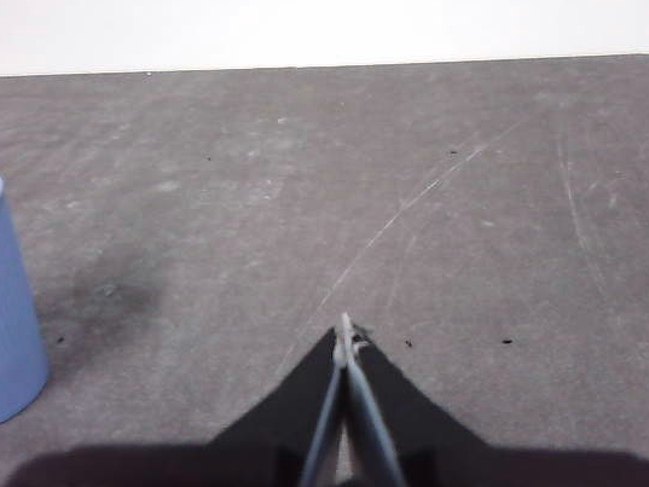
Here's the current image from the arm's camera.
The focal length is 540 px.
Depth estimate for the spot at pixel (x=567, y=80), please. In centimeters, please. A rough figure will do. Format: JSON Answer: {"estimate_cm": 63}
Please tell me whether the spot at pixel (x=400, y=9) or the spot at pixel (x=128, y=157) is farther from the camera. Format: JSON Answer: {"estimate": "spot at pixel (x=400, y=9)"}
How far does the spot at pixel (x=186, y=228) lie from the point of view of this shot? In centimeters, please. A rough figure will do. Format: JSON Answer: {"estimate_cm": 40}
